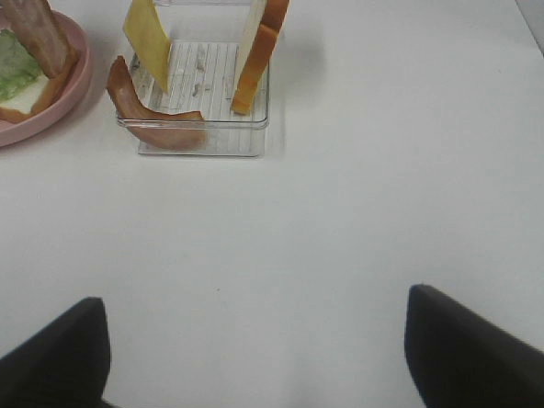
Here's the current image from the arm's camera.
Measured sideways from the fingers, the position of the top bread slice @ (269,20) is 2 centimetres to the right.
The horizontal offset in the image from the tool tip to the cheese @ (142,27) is 10 centimetres to the left.
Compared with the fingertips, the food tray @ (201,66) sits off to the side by 4 centimetres to the left.
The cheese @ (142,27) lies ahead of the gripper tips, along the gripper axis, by 39 centimetres.
